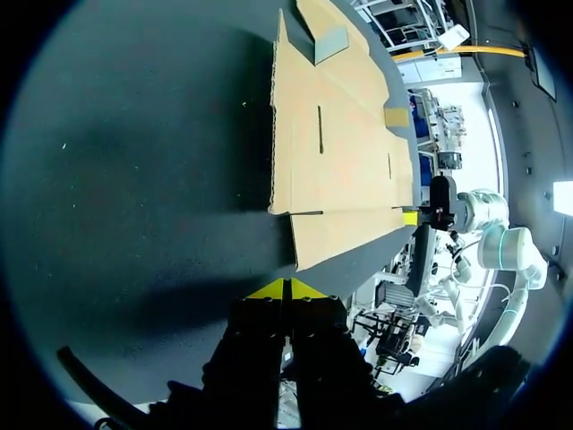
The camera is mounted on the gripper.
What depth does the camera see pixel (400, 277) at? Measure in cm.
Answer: 124cm
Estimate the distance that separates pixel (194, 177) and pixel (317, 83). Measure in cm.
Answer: 13cm
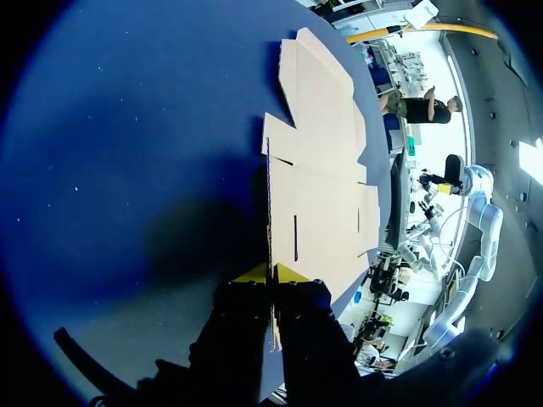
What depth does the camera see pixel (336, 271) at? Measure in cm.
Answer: 23cm
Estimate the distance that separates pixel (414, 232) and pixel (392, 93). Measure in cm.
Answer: 319cm
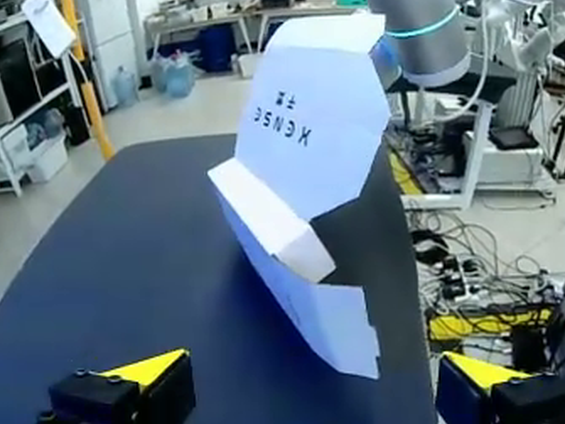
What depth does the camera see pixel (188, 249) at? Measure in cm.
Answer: 53cm
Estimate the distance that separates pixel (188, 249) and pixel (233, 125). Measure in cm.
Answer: 250cm
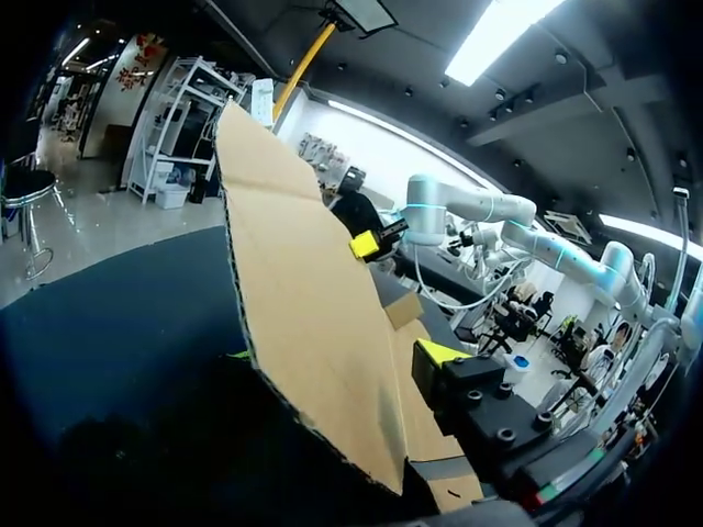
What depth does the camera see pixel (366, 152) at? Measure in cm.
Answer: 457cm
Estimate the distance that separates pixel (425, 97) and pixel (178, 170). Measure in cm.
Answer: 432cm
